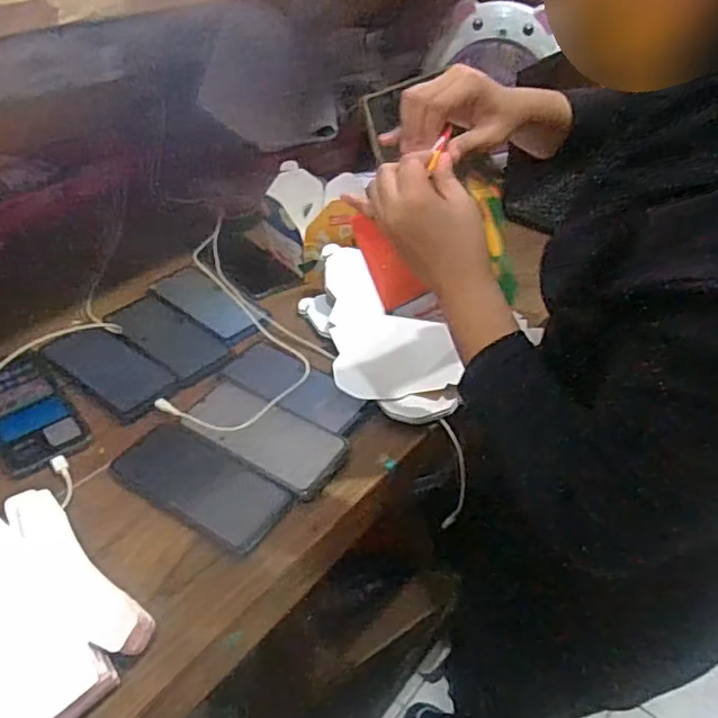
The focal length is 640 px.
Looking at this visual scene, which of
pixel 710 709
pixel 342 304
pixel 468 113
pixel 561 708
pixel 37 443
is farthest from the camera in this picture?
pixel 710 709

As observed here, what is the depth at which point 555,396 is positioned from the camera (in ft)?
3.430

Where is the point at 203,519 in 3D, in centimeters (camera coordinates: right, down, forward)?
(-13.8, 14.2, 56.9)

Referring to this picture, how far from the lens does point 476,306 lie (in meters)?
0.469

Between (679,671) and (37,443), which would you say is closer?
(37,443)

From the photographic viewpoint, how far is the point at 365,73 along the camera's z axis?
3.591ft

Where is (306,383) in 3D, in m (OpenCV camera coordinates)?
(-0.057, 0.026, 0.699)

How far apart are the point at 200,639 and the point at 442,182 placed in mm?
399

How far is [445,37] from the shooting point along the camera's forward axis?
1060 millimetres

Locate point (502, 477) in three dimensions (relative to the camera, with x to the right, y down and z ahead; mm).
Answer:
(254, 210, 1135)

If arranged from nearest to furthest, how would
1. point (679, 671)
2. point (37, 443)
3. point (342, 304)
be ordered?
point (37, 443) < point (342, 304) < point (679, 671)

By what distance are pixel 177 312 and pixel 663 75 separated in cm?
66.5

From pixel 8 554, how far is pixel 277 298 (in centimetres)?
43.1

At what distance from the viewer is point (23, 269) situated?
0.901 m

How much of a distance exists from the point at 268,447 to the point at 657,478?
2.111 ft

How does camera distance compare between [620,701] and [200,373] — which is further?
[620,701]

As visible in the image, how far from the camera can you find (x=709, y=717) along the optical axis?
1180mm

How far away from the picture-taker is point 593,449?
3.355 ft

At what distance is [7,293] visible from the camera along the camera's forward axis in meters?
0.899

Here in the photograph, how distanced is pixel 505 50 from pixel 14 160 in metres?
0.761

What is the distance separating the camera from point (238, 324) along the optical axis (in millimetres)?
766

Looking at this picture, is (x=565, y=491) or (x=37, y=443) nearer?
(x=37, y=443)

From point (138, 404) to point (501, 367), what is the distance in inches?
24.88
